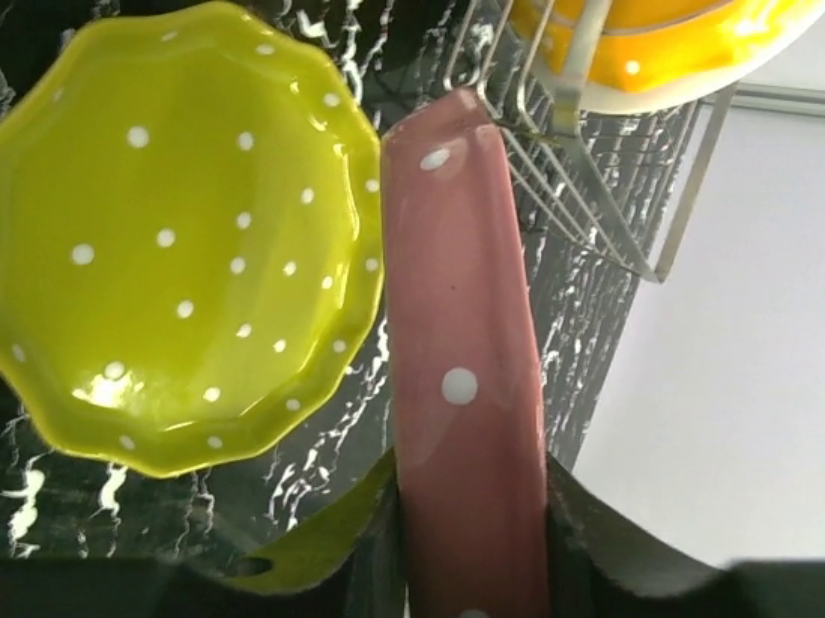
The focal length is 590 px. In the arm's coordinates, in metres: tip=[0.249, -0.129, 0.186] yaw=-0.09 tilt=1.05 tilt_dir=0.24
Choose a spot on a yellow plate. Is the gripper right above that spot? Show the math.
Yellow plate: pixel (182, 242)
Going straight down, the gripper lands at: (104, 288)
Offset right in the picture ≈ 0.035 m
Offset up in the picture ≈ 0.007 m
Picture right, in the arm's axes = (cos(yaw), sin(yaw)) = (cos(-0.09), sin(-0.09)) = (0.996, -0.090)
Picture up, in the arm's axes = (-sin(yaw), cos(yaw)) = (0.090, 0.996)
Move = offset right × picture right + offset up × picture up = 0.035 × (0.996, -0.090) + 0.007 × (0.090, 0.996) = (0.035, 0.004) m
New position = tip + move = (0.249, -0.129) + (0.035, 0.004) = (0.284, -0.125) m
Distance to move = √(0.035² + 0.004²) = 0.035 m
Lined up (within 0.02 m)? 0.035 ≥ 0.02, so no
